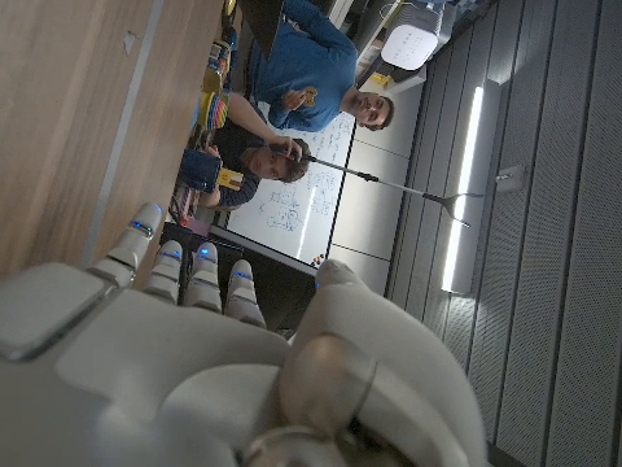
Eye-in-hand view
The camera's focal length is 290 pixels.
distance from camera to the surface at [569, 319] (m)	1.34
distance from camera to the surface at [401, 183] (m)	2.56
distance from camera to the surface at [434, 271] (m)	2.06
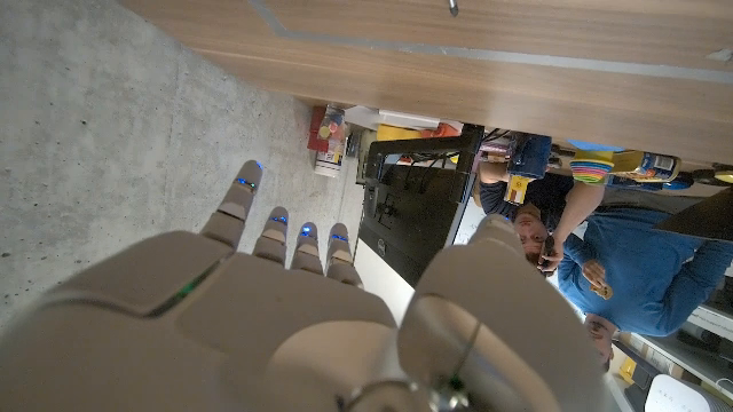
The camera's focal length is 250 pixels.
distance from camera to the surface at [661, 377] (m)	1.45
distance from camera to the surface at [258, 158] (m)	0.69
distance from camera to the surface at [212, 156] (m)	0.54
